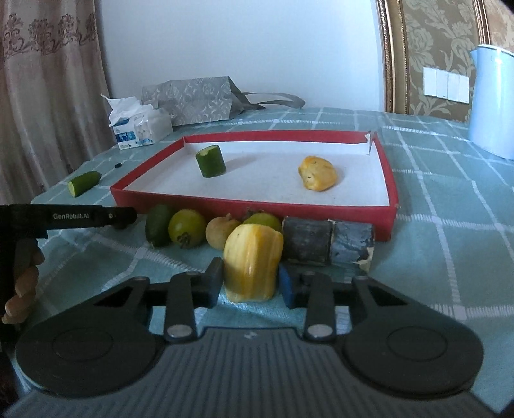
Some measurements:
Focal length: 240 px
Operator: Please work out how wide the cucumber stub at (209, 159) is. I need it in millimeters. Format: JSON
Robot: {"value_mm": 33}
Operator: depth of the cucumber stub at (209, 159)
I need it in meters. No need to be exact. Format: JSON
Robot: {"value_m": 0.31}
